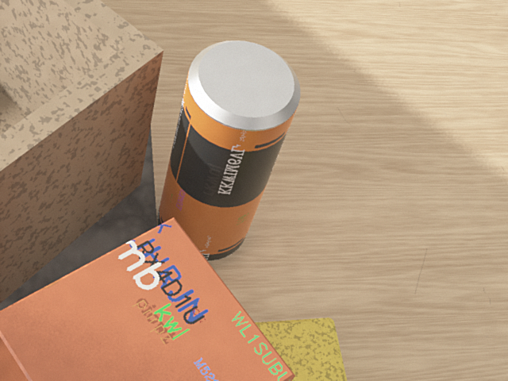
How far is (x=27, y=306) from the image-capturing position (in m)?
0.269

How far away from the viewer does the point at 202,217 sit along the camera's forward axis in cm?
44.9

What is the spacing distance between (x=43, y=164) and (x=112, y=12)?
0.280 ft

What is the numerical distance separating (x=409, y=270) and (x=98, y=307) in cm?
28.4

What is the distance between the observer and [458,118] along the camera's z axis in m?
0.594

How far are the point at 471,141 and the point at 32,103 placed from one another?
11.39 inches

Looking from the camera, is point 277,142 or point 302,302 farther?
point 302,302

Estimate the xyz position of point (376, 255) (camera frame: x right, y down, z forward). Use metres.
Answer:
(0.074, 0.039, 0.520)

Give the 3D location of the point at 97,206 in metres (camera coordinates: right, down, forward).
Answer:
(-0.087, 0.009, 0.477)

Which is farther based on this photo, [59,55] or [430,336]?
[430,336]

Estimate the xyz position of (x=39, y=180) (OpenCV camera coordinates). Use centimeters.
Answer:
(-9.8, -0.5, 39.5)

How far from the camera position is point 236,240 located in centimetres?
47.9

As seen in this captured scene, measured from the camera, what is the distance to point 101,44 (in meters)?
0.418

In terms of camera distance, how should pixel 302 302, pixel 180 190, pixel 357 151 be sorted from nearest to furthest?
pixel 180 190 → pixel 302 302 → pixel 357 151

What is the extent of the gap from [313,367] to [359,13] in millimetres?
302

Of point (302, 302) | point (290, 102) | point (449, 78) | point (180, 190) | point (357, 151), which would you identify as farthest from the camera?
point (449, 78)

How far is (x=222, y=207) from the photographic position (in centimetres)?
43.9

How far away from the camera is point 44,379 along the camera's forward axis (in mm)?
258

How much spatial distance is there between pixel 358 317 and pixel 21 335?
10.51 inches

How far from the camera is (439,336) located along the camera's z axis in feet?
1.636

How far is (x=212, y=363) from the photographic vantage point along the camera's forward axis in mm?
271

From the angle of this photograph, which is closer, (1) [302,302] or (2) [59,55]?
(2) [59,55]
